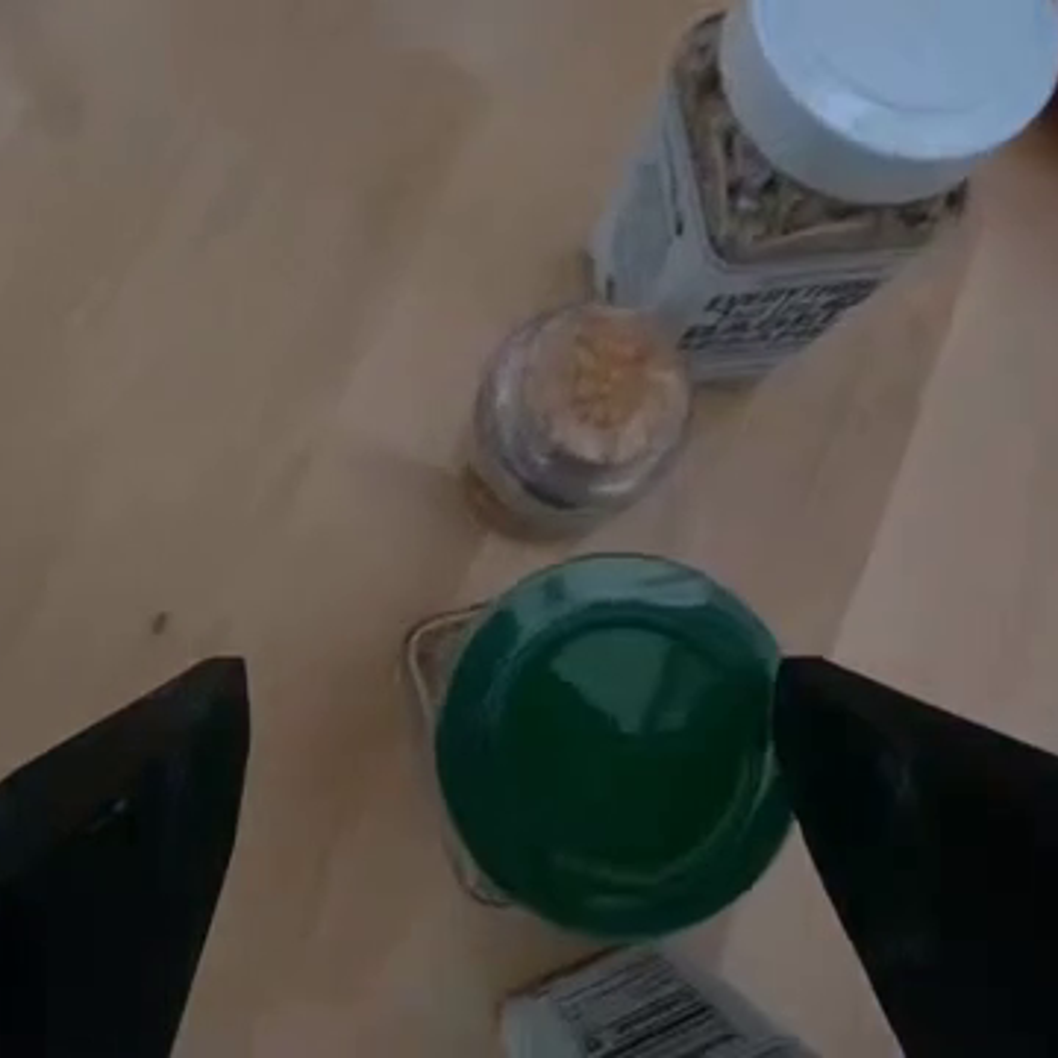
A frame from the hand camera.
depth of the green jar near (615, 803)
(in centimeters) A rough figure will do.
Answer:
10 centimeters
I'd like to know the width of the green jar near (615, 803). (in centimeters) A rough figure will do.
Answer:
4 centimeters
